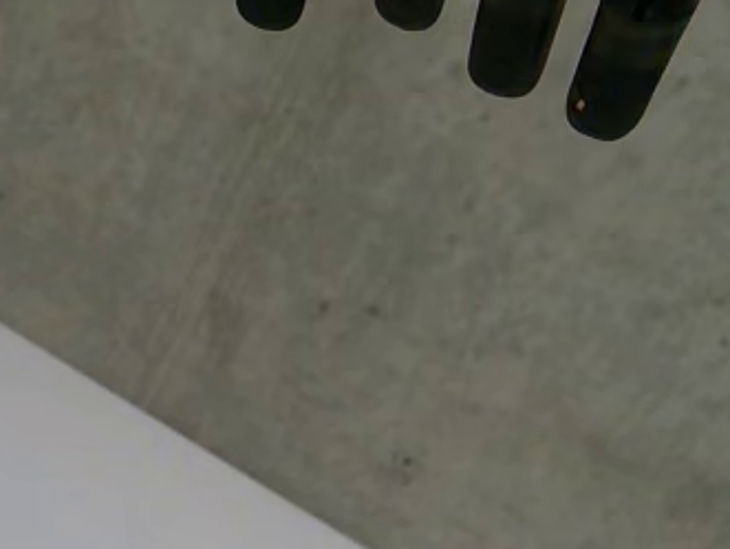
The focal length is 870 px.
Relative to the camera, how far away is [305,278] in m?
0.683

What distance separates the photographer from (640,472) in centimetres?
63.6

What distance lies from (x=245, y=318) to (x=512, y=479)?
0.238 m

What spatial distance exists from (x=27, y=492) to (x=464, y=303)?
1.107ft

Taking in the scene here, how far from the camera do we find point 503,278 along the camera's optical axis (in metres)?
0.652

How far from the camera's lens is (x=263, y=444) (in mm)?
693

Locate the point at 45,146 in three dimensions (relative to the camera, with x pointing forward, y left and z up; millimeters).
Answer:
(727, 275, 111)

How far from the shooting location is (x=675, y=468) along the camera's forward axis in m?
0.631

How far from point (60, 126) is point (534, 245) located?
40.0cm

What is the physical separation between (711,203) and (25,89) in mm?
545

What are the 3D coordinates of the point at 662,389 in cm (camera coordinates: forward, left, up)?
(63.2, -20.4, -8.0)

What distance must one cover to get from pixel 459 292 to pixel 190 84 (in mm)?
269

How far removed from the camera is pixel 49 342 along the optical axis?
0.730 m

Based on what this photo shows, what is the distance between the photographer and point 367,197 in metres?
0.671

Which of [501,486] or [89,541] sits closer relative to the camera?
[89,541]

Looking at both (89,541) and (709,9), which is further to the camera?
(709,9)

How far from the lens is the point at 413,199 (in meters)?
0.664

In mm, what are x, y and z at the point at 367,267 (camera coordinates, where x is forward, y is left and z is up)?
(672, 0, 5)

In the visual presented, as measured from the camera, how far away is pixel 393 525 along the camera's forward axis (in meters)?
0.673

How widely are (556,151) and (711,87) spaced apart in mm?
104
